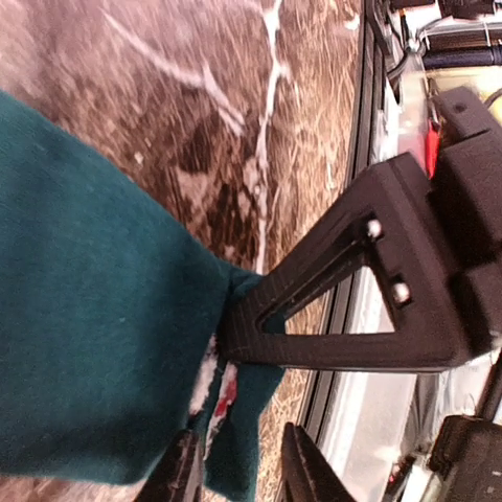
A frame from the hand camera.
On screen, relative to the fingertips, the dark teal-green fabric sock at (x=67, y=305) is higher.
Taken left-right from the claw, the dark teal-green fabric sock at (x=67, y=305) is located 4.0 centimetres left.
